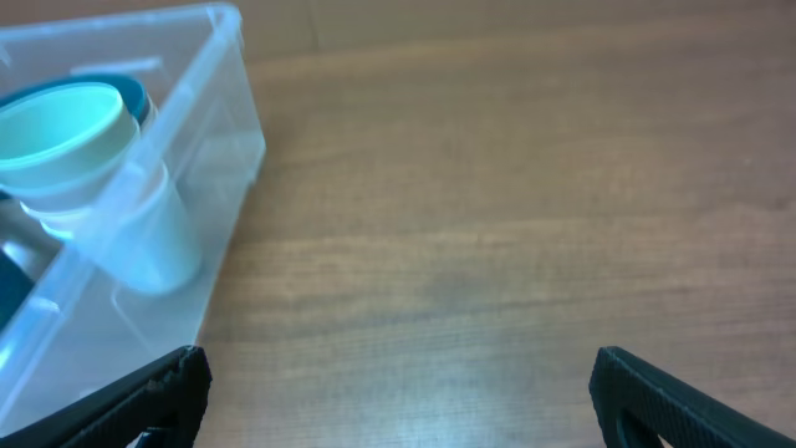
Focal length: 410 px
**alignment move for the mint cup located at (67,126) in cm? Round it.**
Left by 21 centimetres / up by 2 centimetres

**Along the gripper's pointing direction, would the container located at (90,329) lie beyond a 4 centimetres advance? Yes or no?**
Yes

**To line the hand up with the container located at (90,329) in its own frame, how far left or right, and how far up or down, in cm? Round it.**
Left by 14 centimetres / down by 5 centimetres

